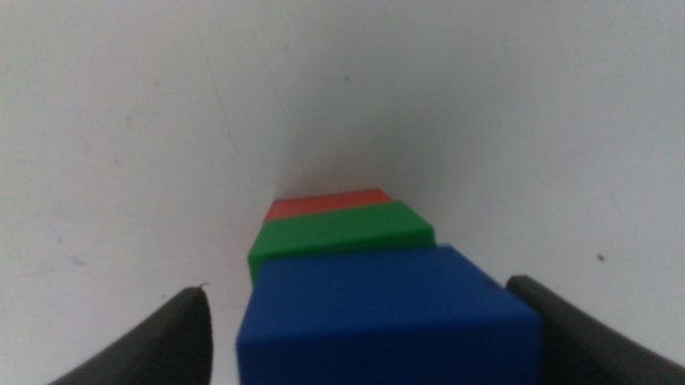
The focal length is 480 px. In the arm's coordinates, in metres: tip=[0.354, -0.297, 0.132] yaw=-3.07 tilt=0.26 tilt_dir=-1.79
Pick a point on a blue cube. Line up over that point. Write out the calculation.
Blue cube: at (393, 317)
Where the gripper would land: (363, 311)
Gap right in the image ~ 0.005 m
Gap up in the image ~ 0.008 m
Image right, in the arm's axes = (cos(yaw), sin(yaw)) = (cos(-3.07), sin(-3.07)) = (-0.997, -0.072)
Image up, in the arm's axes = (-sin(yaw), cos(yaw)) = (0.072, -0.997)
Move = gap right * image right + gap up * image up = 0.005 * (-0.997, -0.072) + 0.008 * (0.072, -0.997) = (-0.004, -0.008) m
Goal = tip + move = (0.354, -0.297) + (-0.004, -0.008) = (0.350, -0.305) m
Length of the move = sqrt((-0.004)**2 + (-0.008)**2) = 0.009 m
Lined up already (within 0.02 m)? 0.009 < 0.02, so yes
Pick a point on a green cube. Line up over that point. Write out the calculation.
Green cube: at (379, 226)
Where the gripper would land: (363, 311)
Gap right in the image ~ 0.010 m
Gap up in the image ~ 0.013 m
Image right, in the arm's axes = (cos(yaw), sin(yaw)) = (cos(-3.07), sin(-3.07)) = (-0.997, -0.072)
Image up, in the arm's axes = (-sin(yaw), cos(yaw)) = (0.072, -0.997)
Move = gap right * image right + gap up * image up = 0.010 * (-0.997, -0.072) + 0.013 * (0.072, -0.997) = (-0.009, -0.014) m
Goal = tip + move = (0.354, -0.297) + (-0.009, -0.014) = (0.345, -0.311) m
Length of the move = sqrt((-0.009)**2 + (-0.014)**2) = 0.017 m
Lined up already (within 0.02 m)? 0.017 < 0.02, so yes
